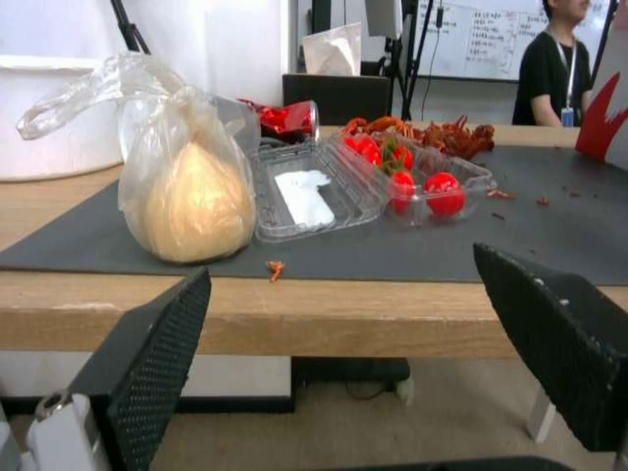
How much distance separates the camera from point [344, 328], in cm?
~18.1 cm
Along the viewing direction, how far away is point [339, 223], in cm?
~25.2 cm
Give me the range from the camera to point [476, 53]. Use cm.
~247.1 cm
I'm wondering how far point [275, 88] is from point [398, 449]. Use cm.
~88.5 cm
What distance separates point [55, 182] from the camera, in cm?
~35.9 cm
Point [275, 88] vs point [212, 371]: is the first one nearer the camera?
yes
